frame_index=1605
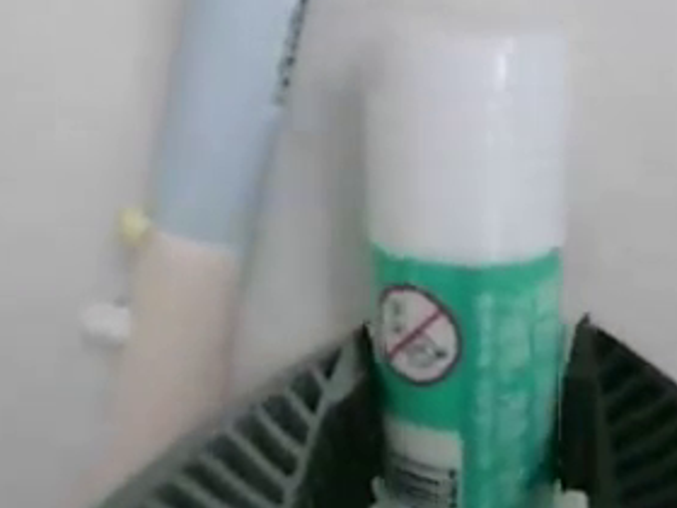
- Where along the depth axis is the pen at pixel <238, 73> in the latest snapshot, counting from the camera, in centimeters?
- Around 12.6 cm.
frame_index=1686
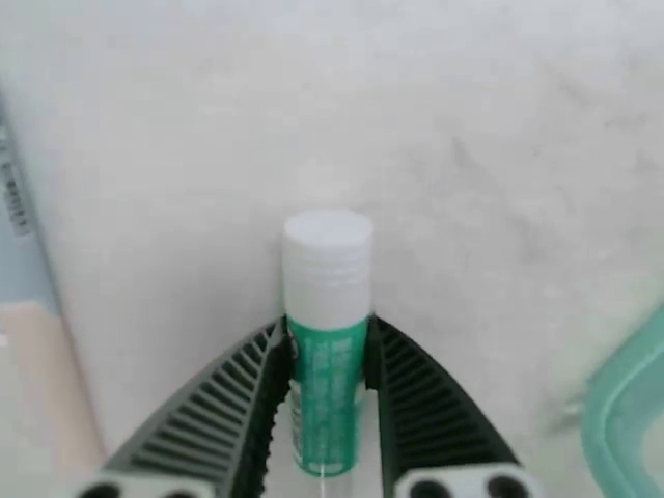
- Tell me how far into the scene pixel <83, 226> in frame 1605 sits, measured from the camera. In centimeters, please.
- It's 14.3 cm away.
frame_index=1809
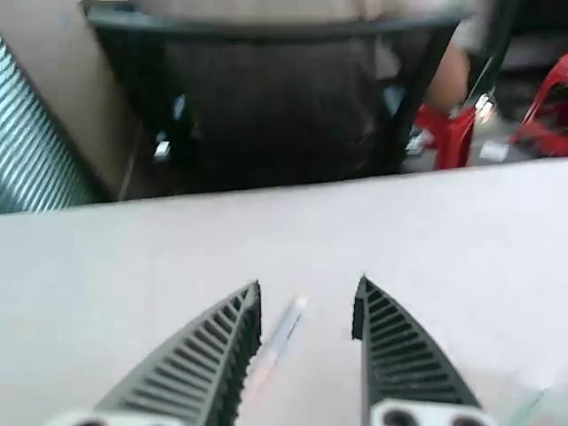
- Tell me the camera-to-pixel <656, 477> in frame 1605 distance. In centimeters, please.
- Around 10.3 cm.
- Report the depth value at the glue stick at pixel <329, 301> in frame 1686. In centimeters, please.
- 11.0 cm, roughly.
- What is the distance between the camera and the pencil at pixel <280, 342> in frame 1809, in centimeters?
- Estimated at 32.6 cm.
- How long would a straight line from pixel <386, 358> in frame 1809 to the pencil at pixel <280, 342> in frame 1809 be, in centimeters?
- ~24.7 cm
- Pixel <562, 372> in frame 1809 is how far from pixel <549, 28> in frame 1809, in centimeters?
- Approximately 253.4 cm.
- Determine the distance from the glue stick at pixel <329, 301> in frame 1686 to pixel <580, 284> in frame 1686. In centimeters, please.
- Best guess: 7.4 cm.
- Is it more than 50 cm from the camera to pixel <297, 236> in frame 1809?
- No
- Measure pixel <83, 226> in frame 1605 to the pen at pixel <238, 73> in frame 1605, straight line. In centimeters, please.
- 3.2 cm or so.
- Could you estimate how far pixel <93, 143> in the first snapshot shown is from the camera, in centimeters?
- Close to 14.0 cm.
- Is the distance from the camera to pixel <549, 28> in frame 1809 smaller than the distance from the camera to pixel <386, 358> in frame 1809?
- No
